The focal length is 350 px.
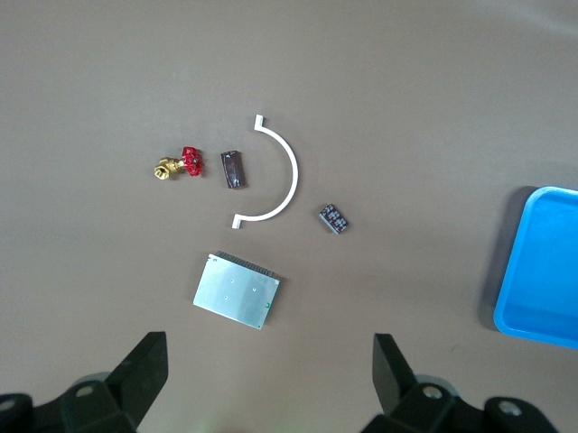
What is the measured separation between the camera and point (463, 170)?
0.600 meters

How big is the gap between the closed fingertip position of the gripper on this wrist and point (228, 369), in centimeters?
57.0

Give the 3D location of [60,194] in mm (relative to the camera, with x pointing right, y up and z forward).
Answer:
(-429, 48, 645)

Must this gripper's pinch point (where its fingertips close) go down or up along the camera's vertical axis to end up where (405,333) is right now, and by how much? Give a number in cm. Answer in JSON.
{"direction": "down", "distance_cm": 14.7}

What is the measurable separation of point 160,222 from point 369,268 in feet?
1.285

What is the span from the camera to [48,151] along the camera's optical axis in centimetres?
63.5

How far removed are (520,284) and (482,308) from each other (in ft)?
0.256

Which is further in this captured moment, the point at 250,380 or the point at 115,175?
the point at 250,380

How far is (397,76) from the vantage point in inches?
22.99

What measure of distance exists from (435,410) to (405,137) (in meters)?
0.560

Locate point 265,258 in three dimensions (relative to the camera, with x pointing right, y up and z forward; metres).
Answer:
(-0.047, -0.070, 0.641)

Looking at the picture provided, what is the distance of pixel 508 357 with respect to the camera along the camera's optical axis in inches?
25.29

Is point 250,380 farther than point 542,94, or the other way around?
point 250,380

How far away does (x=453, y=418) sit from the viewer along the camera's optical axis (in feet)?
0.319

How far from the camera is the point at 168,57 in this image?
1.970 feet

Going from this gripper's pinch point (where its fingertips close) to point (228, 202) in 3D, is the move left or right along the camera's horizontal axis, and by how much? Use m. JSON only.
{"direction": "left", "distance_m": 0.104}

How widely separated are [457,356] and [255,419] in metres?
0.408

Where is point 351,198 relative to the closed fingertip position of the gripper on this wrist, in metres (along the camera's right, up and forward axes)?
(0.116, 0.100, 0.453)

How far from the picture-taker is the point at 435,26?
0.570 metres

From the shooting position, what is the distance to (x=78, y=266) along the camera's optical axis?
26.09 inches

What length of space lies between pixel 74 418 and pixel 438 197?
24.06 inches

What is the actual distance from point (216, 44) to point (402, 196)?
413 mm

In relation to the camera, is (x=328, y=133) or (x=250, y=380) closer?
(x=328, y=133)

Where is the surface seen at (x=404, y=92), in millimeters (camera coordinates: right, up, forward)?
(189, 216, 587)

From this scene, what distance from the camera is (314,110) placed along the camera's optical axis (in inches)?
23.59

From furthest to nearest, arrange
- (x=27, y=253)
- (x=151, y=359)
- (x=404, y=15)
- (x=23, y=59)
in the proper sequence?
(x=27, y=253) > (x=23, y=59) > (x=404, y=15) > (x=151, y=359)

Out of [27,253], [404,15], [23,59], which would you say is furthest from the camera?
[27,253]
